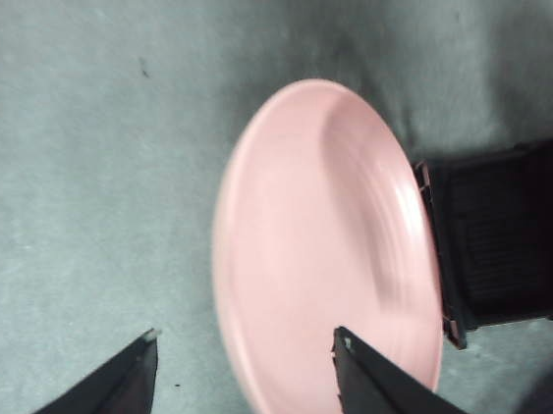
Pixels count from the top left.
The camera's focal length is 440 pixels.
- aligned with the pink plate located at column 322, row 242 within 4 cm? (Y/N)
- N
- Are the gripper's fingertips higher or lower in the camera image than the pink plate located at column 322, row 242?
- lower
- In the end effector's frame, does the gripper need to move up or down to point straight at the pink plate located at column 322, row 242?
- down
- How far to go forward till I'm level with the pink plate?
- 14.3 cm
